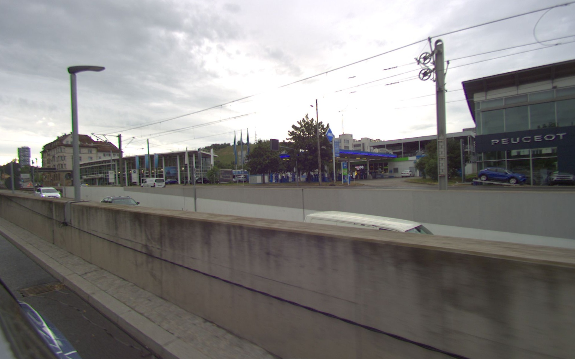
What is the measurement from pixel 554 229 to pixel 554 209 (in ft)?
1.70

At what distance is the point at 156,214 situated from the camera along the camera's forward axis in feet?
76.1

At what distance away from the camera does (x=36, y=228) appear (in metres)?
7.70

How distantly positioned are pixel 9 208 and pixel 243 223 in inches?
383

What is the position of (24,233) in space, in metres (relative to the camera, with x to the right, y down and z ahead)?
(-7.36, 1.53, 8.51)

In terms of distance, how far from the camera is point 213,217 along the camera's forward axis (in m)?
18.3

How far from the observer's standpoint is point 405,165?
224ft

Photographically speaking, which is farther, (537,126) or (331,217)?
(537,126)

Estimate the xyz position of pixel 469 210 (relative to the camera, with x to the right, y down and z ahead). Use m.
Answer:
(5.93, 1.00, 9.51)

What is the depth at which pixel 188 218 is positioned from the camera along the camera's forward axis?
66.4ft

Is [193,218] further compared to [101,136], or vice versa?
[101,136]

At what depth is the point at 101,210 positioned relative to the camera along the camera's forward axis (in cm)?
458

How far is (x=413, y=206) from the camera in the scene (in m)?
10.6

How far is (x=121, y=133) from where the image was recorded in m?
34.2

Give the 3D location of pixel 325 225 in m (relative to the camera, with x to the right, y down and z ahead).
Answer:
(1.21, 1.32, 8.63)

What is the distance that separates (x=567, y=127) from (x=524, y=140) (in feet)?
11.7

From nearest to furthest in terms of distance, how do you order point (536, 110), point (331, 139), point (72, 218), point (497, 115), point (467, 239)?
point (72, 218), point (467, 239), point (536, 110), point (497, 115), point (331, 139)

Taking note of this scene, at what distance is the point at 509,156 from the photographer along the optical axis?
33.8 meters

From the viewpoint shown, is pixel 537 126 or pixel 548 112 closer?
pixel 537 126

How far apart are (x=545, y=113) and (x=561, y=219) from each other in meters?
37.8

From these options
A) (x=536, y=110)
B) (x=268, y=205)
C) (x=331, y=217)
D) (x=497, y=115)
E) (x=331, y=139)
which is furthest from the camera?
(x=331, y=139)

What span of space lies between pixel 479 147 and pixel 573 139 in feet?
26.6

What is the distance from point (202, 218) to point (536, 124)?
119 feet
